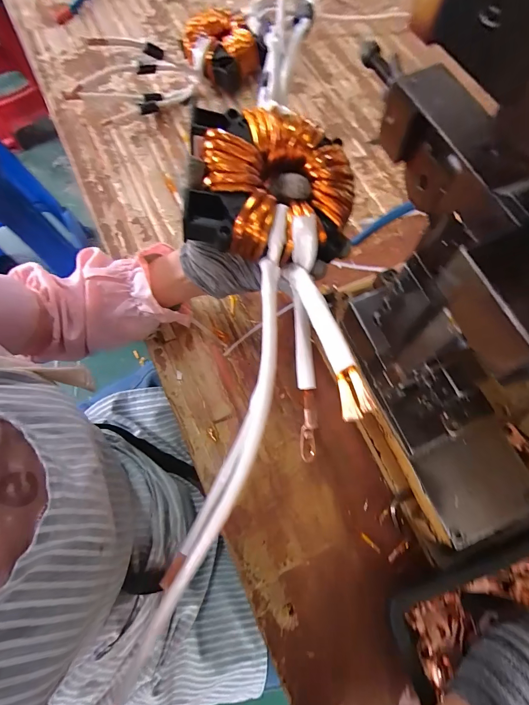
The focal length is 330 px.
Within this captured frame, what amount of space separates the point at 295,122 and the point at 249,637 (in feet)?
1.98

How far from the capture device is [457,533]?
0.25m

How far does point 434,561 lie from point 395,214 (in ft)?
1.07

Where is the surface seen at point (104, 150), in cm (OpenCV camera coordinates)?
(-24.8, -31.2, 52.9)

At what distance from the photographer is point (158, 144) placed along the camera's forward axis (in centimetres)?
52.9

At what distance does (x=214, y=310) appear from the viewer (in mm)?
425

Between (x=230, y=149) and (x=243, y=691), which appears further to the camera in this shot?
(x=243, y=691)

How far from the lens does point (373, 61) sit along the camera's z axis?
22.1 cm

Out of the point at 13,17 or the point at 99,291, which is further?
the point at 13,17

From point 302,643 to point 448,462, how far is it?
21.9 cm

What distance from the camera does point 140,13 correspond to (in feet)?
2.15

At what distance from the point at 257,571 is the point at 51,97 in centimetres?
75.7

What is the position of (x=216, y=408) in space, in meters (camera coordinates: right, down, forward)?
(-0.054, 0.066, 0.375)

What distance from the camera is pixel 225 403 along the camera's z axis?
37.7cm

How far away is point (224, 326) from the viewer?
41.5 cm

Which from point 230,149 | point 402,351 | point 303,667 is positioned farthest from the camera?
point 303,667

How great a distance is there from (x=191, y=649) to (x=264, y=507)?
0.26m

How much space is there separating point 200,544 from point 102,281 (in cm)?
27.6

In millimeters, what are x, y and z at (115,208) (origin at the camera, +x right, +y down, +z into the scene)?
(-210, -201, 475)

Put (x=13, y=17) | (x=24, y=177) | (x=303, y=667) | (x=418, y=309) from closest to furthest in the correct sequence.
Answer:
(x=418, y=309)
(x=303, y=667)
(x=13, y=17)
(x=24, y=177)

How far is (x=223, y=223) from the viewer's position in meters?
0.25

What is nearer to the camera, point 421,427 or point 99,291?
point 421,427

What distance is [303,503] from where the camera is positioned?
338mm
